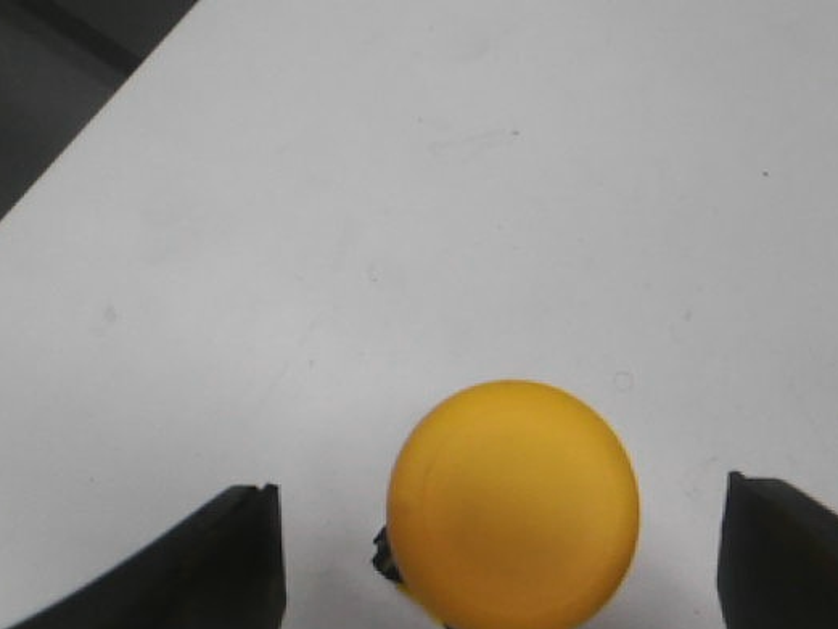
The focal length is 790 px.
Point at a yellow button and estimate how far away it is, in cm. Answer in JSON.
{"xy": [512, 526], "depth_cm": 11.7}
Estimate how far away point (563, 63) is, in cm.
22.8
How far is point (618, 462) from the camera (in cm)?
12.3
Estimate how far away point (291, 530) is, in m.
0.185
